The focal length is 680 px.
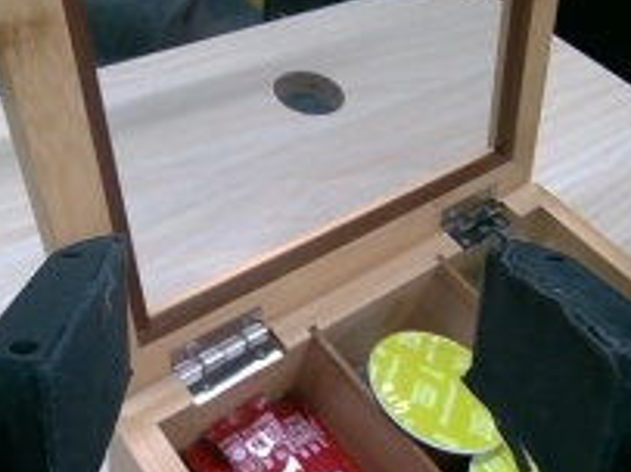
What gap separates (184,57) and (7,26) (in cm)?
6.0

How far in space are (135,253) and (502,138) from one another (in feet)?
0.596

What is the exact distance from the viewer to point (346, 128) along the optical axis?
25.6cm

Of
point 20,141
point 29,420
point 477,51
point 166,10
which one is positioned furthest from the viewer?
point 477,51

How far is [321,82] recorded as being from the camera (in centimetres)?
24.2

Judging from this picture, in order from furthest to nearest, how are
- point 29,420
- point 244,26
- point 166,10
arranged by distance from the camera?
point 244,26
point 166,10
point 29,420

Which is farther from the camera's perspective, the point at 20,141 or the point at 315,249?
the point at 315,249

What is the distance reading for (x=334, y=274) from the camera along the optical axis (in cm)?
26.1

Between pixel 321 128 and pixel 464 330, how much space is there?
105mm

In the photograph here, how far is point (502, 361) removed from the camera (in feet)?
0.320

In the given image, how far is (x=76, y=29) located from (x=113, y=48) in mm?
22

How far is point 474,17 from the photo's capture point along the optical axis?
0.927 ft

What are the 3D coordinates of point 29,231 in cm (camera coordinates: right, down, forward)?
(-15.1, -0.2, 34.4)

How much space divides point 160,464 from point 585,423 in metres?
0.154

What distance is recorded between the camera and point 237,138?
0.224 meters

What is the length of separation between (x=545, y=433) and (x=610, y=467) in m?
0.011

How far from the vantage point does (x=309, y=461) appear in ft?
0.788

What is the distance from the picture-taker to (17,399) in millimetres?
69

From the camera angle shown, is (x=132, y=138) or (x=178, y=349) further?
(x=178, y=349)

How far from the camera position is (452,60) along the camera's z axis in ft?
0.930

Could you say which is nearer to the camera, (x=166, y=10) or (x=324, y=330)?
(x=166, y=10)

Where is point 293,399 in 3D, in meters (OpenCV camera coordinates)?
(-0.009, 0.065, 0.267)

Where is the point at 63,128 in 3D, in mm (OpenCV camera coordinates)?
(-65, -28, 168)
